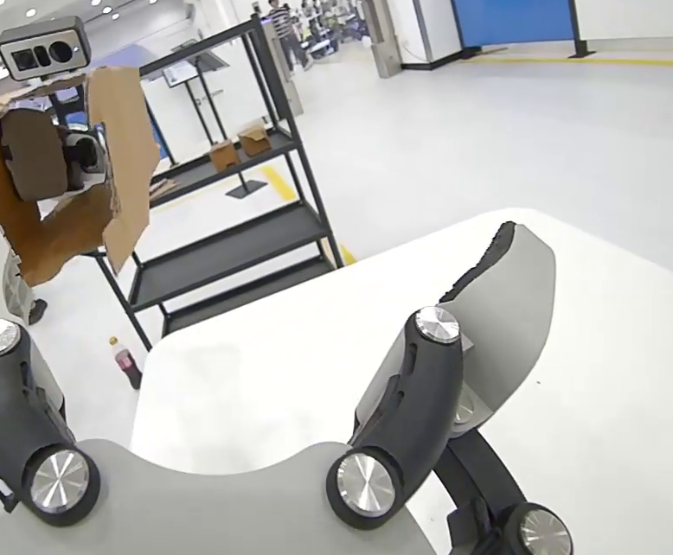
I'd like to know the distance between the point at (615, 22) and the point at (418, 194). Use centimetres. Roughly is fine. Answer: Best guess: 223 cm.
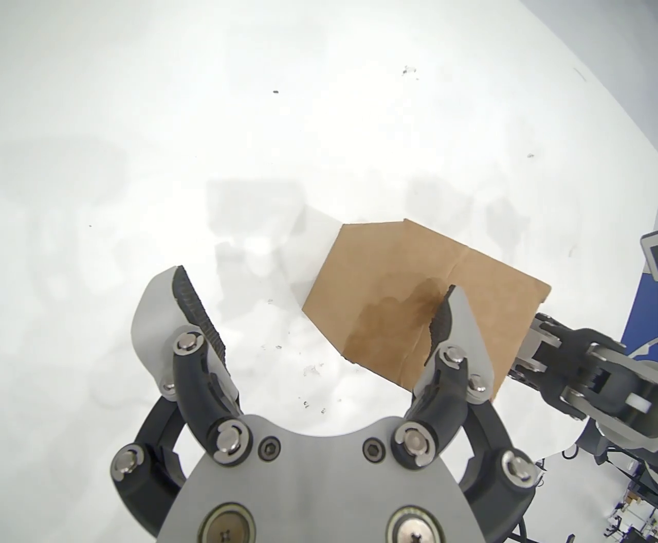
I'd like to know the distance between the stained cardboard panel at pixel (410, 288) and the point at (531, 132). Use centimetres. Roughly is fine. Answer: Best guess: 28 cm.
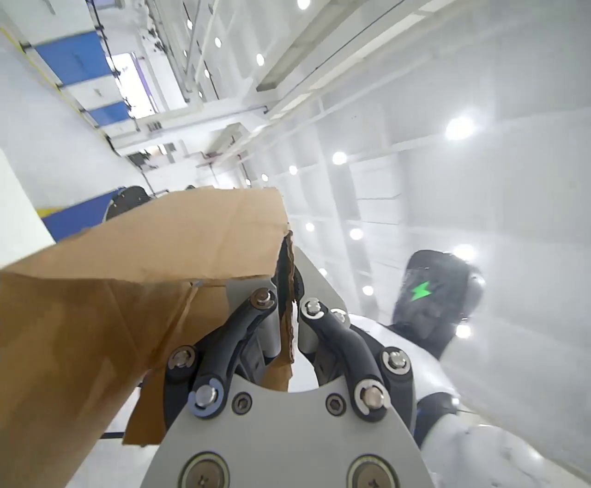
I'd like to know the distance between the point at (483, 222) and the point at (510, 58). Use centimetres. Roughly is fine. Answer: Best guess: 234 cm.
